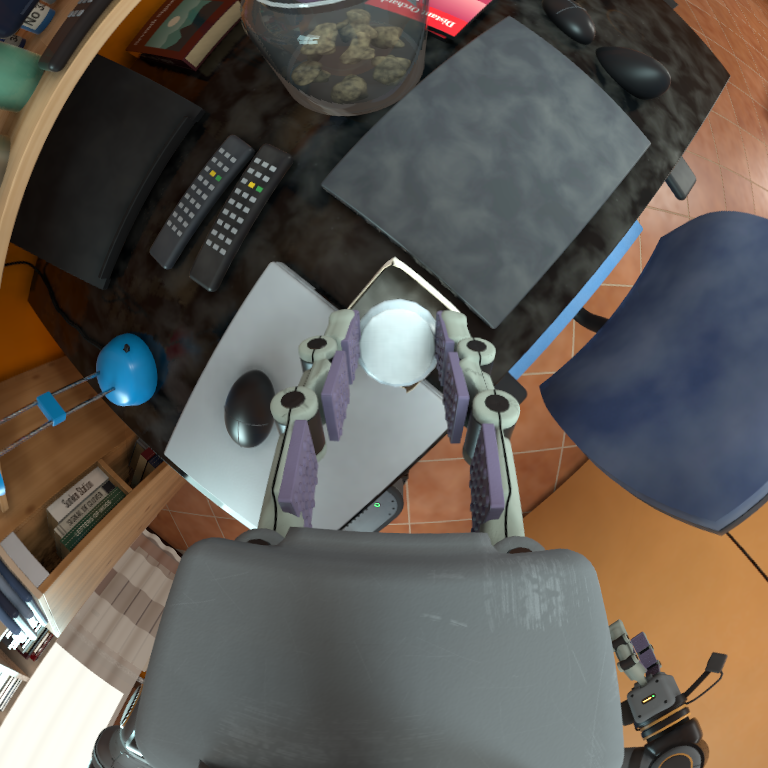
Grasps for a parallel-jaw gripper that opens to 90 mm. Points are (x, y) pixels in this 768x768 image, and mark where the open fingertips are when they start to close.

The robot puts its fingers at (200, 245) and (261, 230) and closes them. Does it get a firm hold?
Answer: Yes

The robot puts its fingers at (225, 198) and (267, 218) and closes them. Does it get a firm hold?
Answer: Yes

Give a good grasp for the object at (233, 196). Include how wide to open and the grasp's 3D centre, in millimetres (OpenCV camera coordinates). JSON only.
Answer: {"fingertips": [[220, 207], [259, 230]], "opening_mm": 66, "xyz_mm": [-172, -196, 334]}

